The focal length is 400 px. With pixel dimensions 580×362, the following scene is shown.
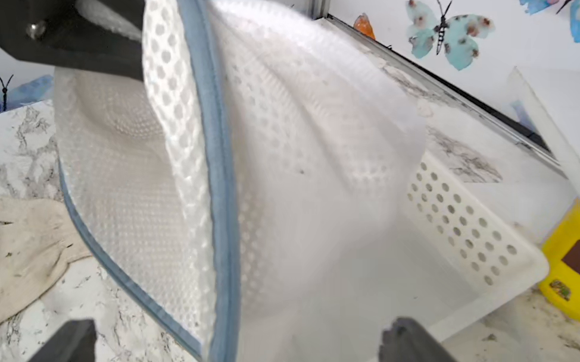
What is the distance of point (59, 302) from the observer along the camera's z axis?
37.3cm

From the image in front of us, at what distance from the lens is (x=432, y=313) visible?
1.365ft

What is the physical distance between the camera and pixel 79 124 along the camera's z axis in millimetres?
129

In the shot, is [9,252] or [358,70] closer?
[358,70]

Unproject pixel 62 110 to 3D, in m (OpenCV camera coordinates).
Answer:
(-0.079, -0.023, 0.126)

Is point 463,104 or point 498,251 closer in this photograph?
point 498,251

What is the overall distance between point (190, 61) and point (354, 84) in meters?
0.046

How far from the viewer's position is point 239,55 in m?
0.094

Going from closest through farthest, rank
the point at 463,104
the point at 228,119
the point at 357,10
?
the point at 228,119 < the point at 463,104 < the point at 357,10

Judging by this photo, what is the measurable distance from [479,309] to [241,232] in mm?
292

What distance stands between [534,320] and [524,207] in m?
0.140

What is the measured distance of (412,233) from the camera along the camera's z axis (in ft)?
1.548

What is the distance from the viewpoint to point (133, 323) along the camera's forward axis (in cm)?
37.2

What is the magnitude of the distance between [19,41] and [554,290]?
0.455 metres

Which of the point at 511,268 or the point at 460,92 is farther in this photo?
the point at 460,92

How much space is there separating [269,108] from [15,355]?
374 mm

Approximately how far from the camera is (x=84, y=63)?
110 mm

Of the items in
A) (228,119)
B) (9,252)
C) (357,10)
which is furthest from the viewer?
(357,10)

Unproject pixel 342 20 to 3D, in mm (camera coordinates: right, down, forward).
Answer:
(107, -317, 830)

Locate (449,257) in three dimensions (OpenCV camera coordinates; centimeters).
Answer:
(15.9, 6.8, 45.5)

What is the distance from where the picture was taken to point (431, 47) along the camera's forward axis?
27.92 inches

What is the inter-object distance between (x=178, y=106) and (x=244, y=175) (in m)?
0.022

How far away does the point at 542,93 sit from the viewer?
386 mm
